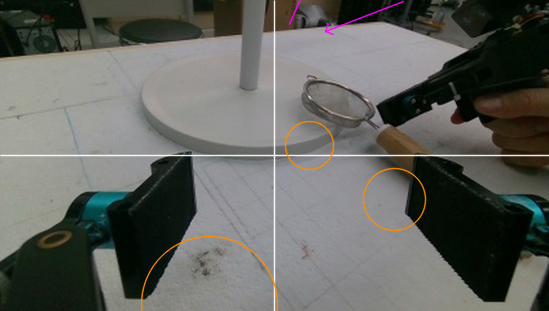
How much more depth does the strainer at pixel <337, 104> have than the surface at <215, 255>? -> The strainer at pixel <337, 104> is 5.0 in farther back.
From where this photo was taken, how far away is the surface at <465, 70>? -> Maybe 8.2 in.
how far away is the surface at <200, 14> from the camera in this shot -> Estimated at 94.4 in.
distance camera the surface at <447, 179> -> Roughly 3.2 in.
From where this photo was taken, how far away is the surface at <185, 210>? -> It's 3.5 in away.
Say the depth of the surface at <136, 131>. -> Somewhere near 9.3 in.
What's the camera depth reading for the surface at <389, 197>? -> Estimated at 8.1 in.
